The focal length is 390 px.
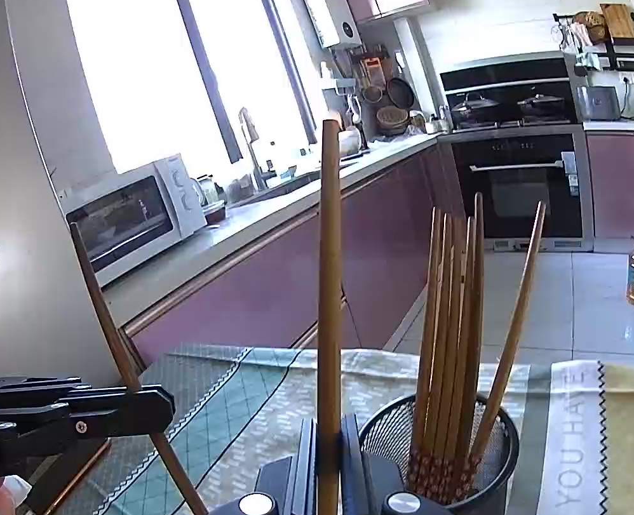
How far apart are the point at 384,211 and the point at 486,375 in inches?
53.77

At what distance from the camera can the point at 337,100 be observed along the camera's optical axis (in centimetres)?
236.6

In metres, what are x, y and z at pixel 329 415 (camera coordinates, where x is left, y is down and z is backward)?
(-0.003, 0.044, -0.104)

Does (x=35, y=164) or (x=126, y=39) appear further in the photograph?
(x=126, y=39)

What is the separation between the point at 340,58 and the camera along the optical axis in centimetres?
245.7

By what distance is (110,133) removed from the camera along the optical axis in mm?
1340

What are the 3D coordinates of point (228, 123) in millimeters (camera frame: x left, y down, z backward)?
(440, -693, -1870)

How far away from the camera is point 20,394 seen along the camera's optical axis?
0.149m

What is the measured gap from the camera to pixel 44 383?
0.167 metres

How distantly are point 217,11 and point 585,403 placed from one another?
2.383 meters

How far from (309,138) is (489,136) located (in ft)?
3.672

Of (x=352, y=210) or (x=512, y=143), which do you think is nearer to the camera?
(x=352, y=210)

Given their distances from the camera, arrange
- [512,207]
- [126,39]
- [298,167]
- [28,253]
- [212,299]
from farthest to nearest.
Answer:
1. [512,207]
2. [298,167]
3. [126,39]
4. [212,299]
5. [28,253]

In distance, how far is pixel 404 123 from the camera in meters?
2.644

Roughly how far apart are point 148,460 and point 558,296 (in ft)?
6.267

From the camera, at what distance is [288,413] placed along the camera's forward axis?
14.95 inches

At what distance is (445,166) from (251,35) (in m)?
1.441

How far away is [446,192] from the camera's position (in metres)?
2.371

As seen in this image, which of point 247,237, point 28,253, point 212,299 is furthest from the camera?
point 247,237

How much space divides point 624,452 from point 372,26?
3.071m

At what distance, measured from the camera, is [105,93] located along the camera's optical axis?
131.6cm

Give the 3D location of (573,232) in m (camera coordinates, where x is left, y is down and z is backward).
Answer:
(-1.538, -0.227, -2.005)

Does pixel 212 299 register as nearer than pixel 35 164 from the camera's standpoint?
No
